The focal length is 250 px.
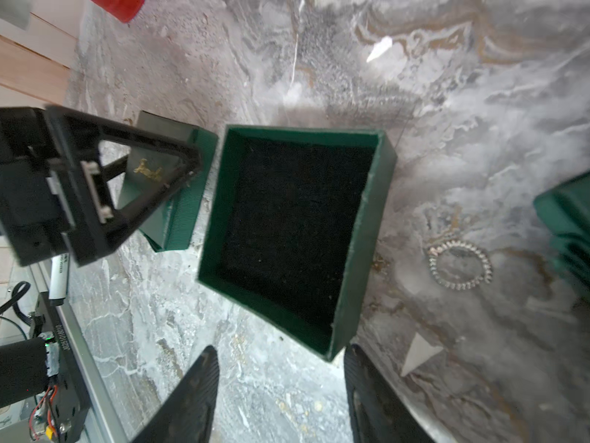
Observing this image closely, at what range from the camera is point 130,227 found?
0.119 meters

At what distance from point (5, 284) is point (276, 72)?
686 millimetres

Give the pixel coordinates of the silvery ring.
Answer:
(457, 285)

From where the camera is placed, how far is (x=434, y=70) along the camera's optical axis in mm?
110

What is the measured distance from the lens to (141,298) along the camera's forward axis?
0.218m

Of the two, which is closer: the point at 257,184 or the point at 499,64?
the point at 499,64

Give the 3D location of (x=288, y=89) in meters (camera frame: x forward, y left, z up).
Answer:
(0.149, 0.004, 0.074)

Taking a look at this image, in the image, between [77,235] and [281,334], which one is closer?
[77,235]

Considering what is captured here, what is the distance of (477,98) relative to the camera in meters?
0.102

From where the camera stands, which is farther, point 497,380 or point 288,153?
point 288,153

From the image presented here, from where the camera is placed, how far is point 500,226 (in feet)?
0.315

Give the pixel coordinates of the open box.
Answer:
[304,131]

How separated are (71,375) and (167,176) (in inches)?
11.02

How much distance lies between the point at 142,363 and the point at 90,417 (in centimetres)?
11.8

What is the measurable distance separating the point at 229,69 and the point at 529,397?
0.731 ft

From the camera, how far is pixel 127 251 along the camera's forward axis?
236 mm

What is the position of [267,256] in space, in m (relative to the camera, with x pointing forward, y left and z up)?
(0.139, 0.016, -0.018)

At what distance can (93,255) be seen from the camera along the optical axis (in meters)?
0.110

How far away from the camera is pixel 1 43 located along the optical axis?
0.350 metres
